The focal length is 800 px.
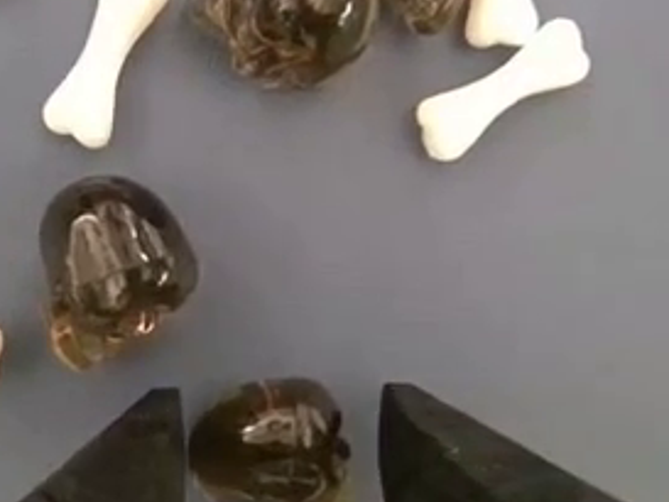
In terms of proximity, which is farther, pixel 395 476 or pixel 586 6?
pixel 586 6

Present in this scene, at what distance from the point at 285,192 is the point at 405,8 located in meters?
0.028

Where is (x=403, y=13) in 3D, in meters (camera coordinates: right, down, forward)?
(0.008, -0.031, 0.109)

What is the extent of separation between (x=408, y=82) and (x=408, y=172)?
0.49 inches

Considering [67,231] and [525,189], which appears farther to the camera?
[525,189]

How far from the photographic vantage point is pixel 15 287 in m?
0.104

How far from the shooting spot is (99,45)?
0.338 ft

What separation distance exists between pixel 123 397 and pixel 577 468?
67mm

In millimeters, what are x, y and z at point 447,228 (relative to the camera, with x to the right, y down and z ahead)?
(15, -3, 117)

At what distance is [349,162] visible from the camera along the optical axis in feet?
0.373

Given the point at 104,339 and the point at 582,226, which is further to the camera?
the point at 582,226

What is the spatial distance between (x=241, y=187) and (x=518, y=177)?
1.54 inches

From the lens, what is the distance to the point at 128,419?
3.64 inches

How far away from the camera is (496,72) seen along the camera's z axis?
116 millimetres

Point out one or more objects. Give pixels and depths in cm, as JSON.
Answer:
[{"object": "dark grey skull trinket", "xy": [270, 456], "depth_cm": 10.1}]

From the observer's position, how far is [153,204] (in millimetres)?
99

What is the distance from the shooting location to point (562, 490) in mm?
81

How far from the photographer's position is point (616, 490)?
4.87 inches
